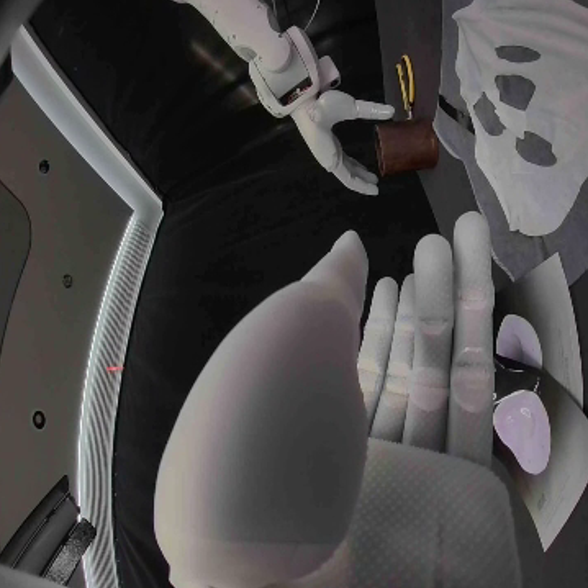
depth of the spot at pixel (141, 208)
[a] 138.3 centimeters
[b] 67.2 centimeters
[a]
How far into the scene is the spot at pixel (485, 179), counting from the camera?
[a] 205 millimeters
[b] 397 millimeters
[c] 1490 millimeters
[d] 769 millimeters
[a]
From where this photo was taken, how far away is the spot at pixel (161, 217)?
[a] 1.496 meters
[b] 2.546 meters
[a]
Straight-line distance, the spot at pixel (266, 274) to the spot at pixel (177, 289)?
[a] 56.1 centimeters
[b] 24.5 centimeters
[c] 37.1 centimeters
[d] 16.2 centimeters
[a]
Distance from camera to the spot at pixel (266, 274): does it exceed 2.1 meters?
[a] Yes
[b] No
[b]
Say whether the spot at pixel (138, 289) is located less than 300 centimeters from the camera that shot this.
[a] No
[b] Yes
[b]
